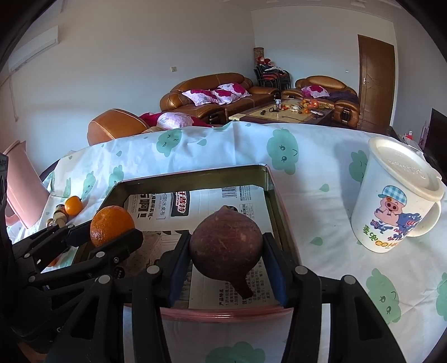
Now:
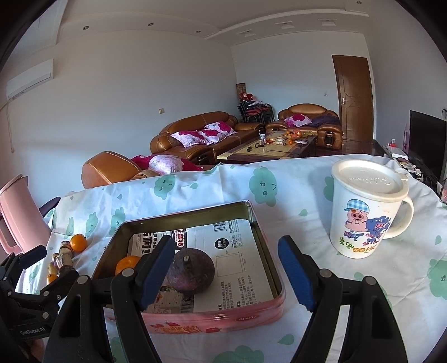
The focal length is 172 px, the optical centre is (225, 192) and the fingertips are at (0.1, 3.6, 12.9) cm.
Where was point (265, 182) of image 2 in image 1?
[285, 146]
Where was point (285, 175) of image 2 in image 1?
[308, 141]
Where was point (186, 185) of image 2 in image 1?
[193, 141]
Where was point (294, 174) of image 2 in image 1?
[318, 142]
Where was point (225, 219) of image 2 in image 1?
[236, 183]
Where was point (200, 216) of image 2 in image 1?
[207, 178]
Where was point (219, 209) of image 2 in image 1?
[230, 172]
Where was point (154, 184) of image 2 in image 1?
[157, 140]
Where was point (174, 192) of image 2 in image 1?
[179, 148]
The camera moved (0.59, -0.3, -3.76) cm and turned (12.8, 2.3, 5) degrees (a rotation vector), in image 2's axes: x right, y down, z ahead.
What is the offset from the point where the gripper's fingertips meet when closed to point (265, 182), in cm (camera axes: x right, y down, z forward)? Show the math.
Same point in image 1: (285, 146)
Lens distortion: small
With the camera's turn undone = (285, 146) rotated by (-12.8, -2.3, -5) degrees = (273, 181)
Disparity in x = 273 - 265 = 8 px, too small to triangulate
Depth ~ 26.9 cm
Right of the camera = (x - centre x) * depth / focal length = (265 - 225) * 26.9 / 172 = 6.3 cm
Down from the camera = (y - centre y) * depth / focal length = (182 - 192) * 26.9 / 172 = -1.6 cm
From the fingertips = (right, down, depth) - fingertips = (6.3, -1.6, 26.9) - (0.1, 3.6, 12.9) = (6.2, -5.2, 14.0) cm
Would closing now pinch that exact spot? no
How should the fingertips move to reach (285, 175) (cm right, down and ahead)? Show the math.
Same point in image 1: (308, 141)
Lens distortion: too large to triangulate
Depth ~ 26.5 cm
Right of the camera ~ 9.7 cm
Down from the camera ~ -2.7 cm
From the fingertips = (right, down, depth) - fingertips = (9.7, -2.7, 26.5) - (0.1, 3.6, 12.9) = (9.6, -6.3, 13.6) cm
Would closing now pinch that exact spot? no
